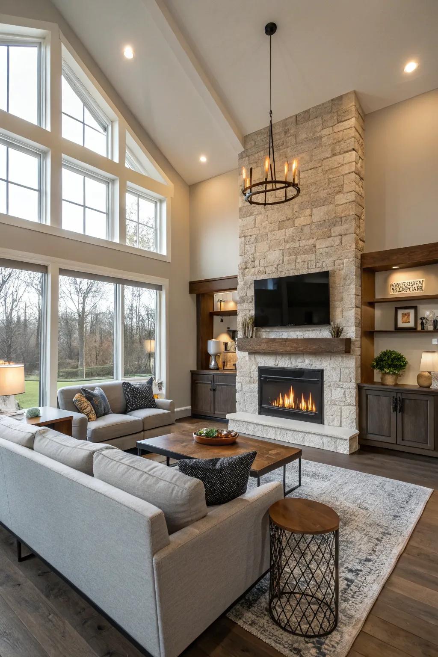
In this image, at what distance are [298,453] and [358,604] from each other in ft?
4.51

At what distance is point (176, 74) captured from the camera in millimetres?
5398

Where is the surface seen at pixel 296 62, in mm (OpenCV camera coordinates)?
(992, -3421, 4844)

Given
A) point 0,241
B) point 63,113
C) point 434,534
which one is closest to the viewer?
point 434,534

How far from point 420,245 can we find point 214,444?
3476 millimetres

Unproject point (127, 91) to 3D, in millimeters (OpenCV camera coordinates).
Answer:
(-1420, -3689, 5863)

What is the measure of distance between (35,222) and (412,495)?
16.8ft

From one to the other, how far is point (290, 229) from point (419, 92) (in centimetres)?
230

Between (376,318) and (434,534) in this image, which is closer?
(434,534)

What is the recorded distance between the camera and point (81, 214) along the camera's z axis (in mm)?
5469

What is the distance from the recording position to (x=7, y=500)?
2.45 meters

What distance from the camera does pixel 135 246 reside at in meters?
6.35

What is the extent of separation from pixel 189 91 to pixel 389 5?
2731mm

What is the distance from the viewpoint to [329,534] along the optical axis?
2.48 metres

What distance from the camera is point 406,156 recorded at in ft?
16.3

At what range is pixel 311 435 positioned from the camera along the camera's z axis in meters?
5.05

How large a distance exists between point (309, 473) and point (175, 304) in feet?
12.9

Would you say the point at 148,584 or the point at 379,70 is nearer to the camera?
the point at 148,584

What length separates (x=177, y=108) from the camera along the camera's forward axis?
5871 mm

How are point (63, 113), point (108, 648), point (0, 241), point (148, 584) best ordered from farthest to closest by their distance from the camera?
point (63, 113) → point (0, 241) → point (108, 648) → point (148, 584)

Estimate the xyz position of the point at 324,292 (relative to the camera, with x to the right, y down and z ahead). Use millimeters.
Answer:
(1438, -489, 5164)

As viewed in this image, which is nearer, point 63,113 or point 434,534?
point 434,534

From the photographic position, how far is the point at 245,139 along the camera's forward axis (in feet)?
20.0
